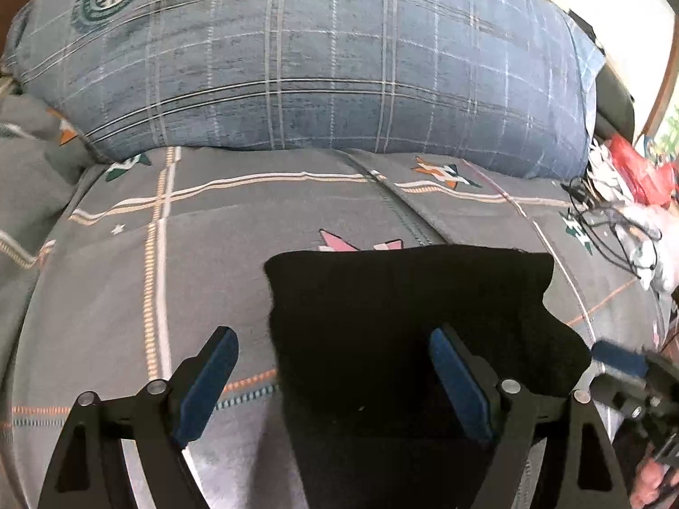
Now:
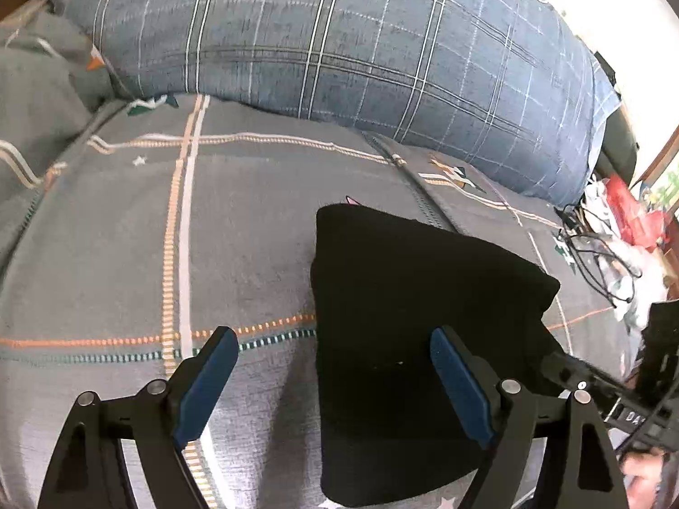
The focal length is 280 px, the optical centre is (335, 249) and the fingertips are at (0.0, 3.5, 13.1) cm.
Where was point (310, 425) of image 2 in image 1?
[291, 474]
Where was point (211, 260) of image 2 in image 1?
[186, 322]
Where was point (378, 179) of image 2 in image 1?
[355, 201]
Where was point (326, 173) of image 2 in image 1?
[298, 208]
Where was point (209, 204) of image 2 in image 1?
[182, 265]
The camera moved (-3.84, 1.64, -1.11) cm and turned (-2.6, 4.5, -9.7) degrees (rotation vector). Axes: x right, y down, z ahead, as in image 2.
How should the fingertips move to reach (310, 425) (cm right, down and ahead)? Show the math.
Match in image 1: (291, 474)
Lens distortion: too large to triangulate
Estimated depth ≈ 12.2 cm
Right of the camera ≈ -1.3 cm
Down from the camera ≈ 9.0 cm
Offset = (right, down, depth) − fingertips = (-1.3, 9.0, 12.2) − (0.0, 3.5, 13.1) = (-1.3, 5.5, -0.9) cm
Would the fingertips close on that exact spot? no
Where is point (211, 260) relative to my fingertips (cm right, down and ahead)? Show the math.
Match in image 1: (186, 322)
Lens distortion: too large to triangulate
Estimated depth ≈ 16.0 cm
Right of the camera ≈ -7.6 cm
Down from the camera ≈ 0.7 cm
Offset = (right, down, depth) − fingertips = (-7.6, 0.7, 16.0) − (0.0, 3.5, 13.1) = (-7.6, -2.8, 2.9) cm
Would the fingertips close on that exact spot? no
